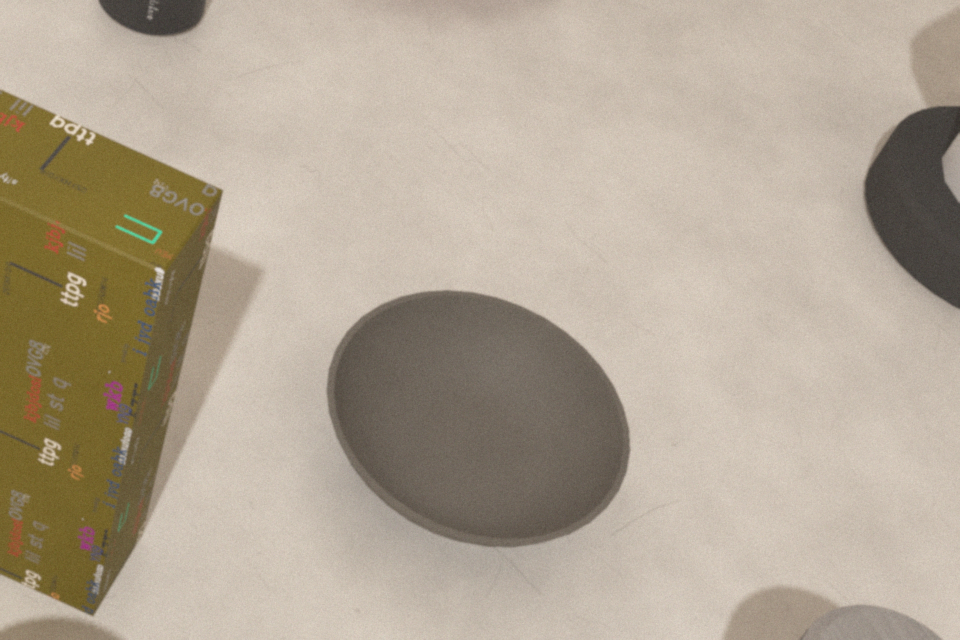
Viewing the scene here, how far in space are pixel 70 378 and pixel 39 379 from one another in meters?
0.012

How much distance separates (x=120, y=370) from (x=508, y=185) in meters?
0.345

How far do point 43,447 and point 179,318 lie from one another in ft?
0.223

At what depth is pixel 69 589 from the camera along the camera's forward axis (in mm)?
552

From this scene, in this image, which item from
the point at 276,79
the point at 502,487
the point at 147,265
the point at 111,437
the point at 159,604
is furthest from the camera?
the point at 276,79

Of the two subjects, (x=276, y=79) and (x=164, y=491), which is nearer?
(x=164, y=491)

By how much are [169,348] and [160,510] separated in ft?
0.448

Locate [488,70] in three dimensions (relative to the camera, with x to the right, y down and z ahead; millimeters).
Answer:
(4, -132, 827)

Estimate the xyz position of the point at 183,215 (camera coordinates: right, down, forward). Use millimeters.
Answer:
(-83, -29, 441)

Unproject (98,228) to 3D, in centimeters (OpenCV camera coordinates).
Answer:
(-10.4, -2.5, 42.9)

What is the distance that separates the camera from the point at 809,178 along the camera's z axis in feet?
2.774

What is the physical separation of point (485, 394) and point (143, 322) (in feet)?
0.835

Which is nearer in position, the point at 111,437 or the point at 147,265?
the point at 147,265

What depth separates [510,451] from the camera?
25.93 inches

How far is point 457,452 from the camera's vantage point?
650 millimetres

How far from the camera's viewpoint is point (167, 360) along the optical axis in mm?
484

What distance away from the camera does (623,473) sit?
0.631 m

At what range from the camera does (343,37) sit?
2.658 feet

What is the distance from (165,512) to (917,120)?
472mm

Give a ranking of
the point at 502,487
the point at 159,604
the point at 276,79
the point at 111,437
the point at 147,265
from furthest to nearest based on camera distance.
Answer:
the point at 276,79
the point at 502,487
the point at 159,604
the point at 111,437
the point at 147,265

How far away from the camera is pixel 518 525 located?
0.628 m

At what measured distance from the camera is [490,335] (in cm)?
67.7
